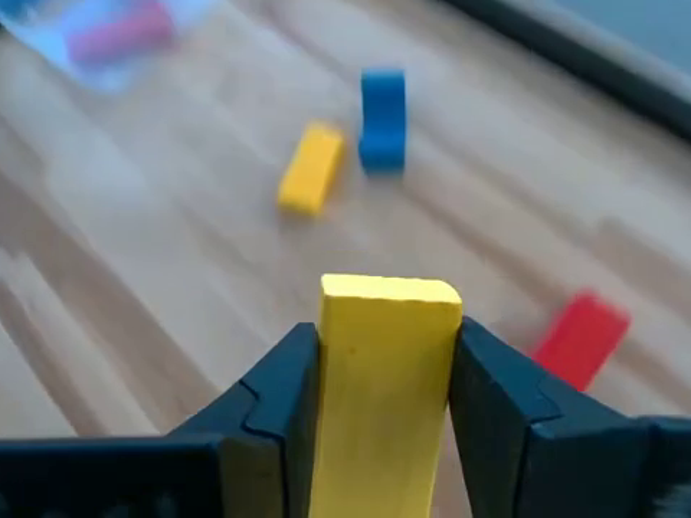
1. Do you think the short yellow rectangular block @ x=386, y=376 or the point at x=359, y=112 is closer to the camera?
The short yellow rectangular block @ x=386, y=376.
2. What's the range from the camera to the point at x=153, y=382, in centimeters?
Around 30.9 centimetres.
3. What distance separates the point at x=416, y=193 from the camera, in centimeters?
Around 32.4 centimetres.
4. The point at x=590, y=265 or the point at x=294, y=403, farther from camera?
The point at x=590, y=265.
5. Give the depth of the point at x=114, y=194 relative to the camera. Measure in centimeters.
Around 36.0 centimetres.
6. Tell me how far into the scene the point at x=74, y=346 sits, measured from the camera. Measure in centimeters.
Around 32.5 centimetres.
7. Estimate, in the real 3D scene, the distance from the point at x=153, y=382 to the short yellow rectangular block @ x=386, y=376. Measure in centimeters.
Around 25.7 centimetres.
